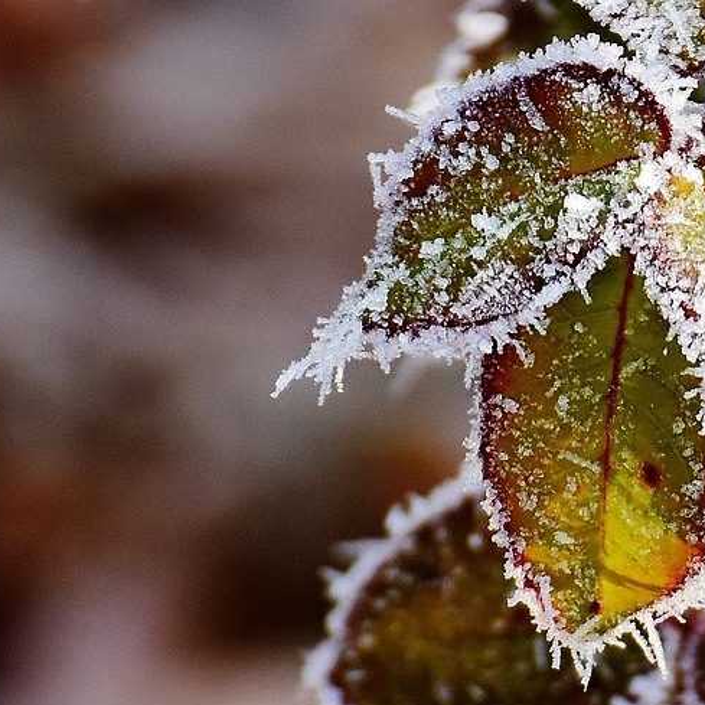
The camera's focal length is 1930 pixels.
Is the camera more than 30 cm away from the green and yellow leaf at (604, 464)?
no
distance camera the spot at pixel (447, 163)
11 cm
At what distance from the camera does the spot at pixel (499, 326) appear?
11 cm
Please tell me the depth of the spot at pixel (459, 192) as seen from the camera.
11 cm
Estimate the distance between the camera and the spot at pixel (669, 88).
11 cm
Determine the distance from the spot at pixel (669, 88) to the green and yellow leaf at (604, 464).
2 cm
